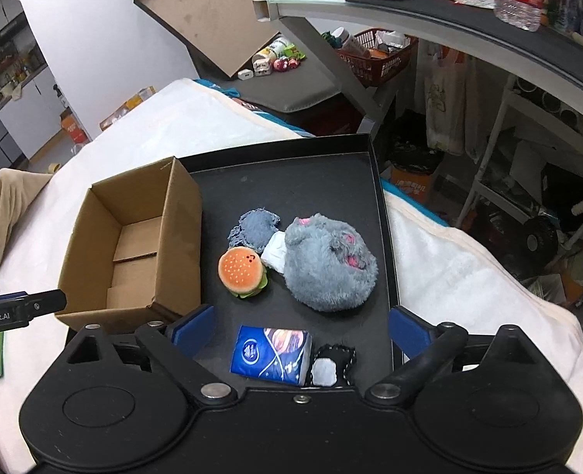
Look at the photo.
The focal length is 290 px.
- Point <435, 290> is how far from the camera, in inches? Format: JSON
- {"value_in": 10.8}
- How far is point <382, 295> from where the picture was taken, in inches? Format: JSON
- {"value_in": 11.6}
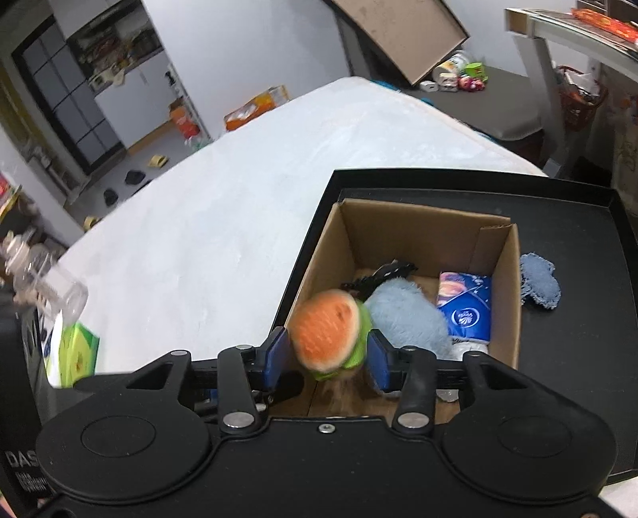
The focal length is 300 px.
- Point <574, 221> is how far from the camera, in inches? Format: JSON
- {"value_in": 11.1}
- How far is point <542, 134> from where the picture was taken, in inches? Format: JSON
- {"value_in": 19.0}
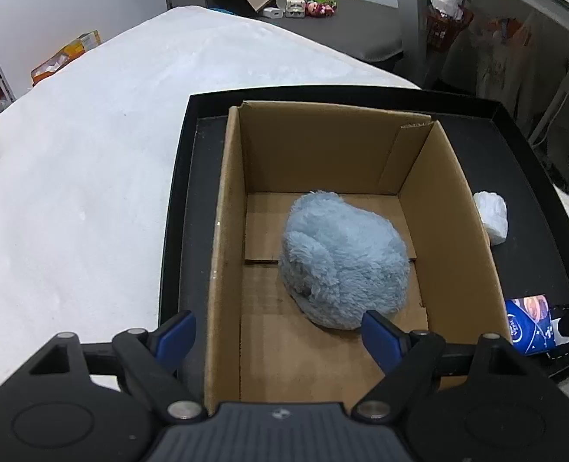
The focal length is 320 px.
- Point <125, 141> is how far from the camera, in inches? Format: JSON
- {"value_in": 13.6}
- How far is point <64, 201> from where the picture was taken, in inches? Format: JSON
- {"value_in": 11.7}
